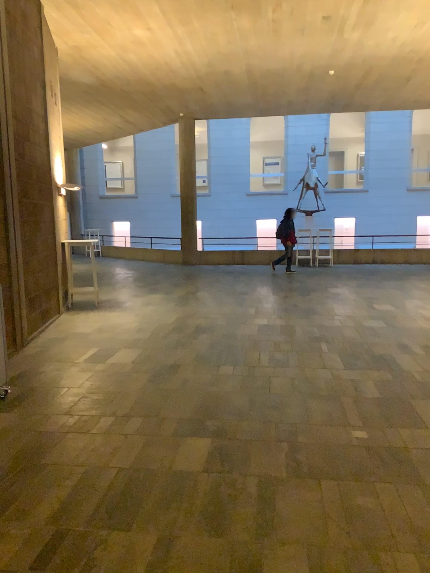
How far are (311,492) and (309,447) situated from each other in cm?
53

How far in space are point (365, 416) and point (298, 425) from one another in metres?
0.56

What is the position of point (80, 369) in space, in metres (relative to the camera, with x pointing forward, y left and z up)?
(4.82, 1.35, -0.90)

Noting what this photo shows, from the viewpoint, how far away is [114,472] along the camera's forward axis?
289 centimetres

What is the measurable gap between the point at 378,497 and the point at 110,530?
1.44 m

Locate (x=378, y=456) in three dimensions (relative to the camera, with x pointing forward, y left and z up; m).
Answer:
(3.05, -1.05, -1.13)

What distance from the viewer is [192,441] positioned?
330 centimetres

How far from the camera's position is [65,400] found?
13.2 feet

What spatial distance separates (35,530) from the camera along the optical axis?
7.78 feet

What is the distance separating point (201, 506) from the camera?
2543mm

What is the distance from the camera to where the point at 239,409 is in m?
3.83

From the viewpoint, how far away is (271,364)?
4926 millimetres

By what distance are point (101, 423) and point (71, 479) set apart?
77cm

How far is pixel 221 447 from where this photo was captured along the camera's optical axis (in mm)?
3197

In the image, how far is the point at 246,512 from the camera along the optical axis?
97.6 inches

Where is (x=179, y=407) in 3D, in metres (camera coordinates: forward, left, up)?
(3.88, 0.29, -1.04)
